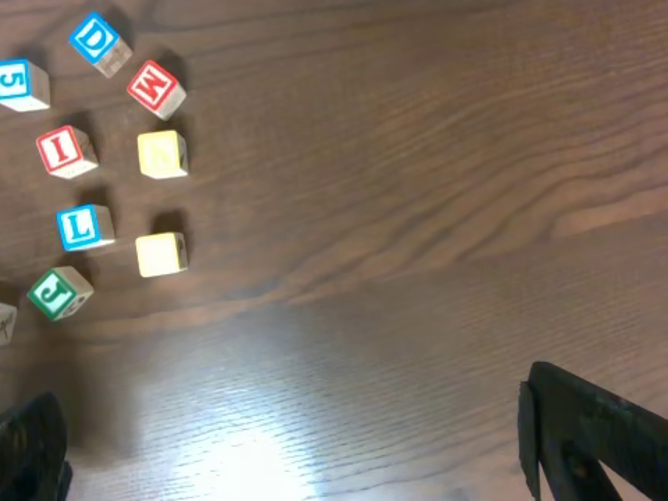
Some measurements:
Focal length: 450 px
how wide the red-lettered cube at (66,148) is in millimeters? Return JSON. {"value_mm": 39}
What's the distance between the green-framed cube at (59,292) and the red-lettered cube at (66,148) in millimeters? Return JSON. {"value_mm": 113}
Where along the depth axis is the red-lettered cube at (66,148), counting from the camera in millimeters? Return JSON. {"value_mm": 348}
